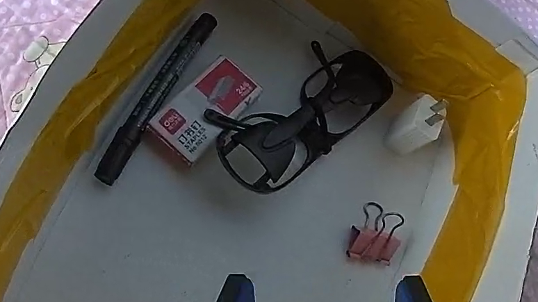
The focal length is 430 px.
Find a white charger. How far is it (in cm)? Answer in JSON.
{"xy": [417, 127], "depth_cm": 28.7}
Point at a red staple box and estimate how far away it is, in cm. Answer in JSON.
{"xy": [204, 101], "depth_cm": 25.6}
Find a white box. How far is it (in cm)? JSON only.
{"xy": [533, 150], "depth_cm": 22.7}
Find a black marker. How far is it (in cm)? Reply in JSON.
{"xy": [156, 97], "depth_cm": 24.6}
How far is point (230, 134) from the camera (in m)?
0.25
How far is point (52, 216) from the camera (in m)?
0.21
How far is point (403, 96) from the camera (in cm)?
33.7
